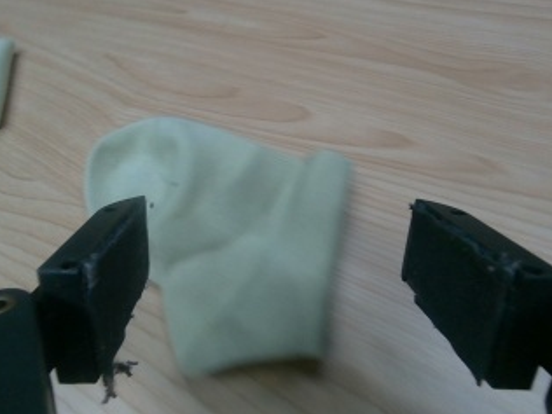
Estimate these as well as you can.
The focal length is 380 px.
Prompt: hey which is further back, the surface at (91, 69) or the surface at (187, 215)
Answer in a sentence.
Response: Ranking the surface at (91, 69) and the surface at (187, 215) by depth, the farther comes out as the surface at (91, 69).

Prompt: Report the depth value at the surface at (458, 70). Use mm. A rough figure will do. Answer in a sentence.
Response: Measured from the camera, the surface at (458, 70) is 208mm away.

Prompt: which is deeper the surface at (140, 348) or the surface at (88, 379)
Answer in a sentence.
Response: Depth comparison of the surface at (140, 348) and the surface at (88, 379): the farther is the surface at (140, 348).

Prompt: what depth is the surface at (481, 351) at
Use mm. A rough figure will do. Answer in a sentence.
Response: The depth of the surface at (481, 351) is 77mm.

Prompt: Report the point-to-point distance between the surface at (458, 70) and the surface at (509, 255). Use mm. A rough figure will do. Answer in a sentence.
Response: In the real scene, the surface at (458, 70) and the surface at (509, 255) are separated by 166mm, point to point.

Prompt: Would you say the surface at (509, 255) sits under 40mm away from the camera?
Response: No.

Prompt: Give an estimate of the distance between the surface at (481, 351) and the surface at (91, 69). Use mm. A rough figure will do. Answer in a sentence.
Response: The real-world distance between the surface at (481, 351) and the surface at (91, 69) is approximately 245mm.

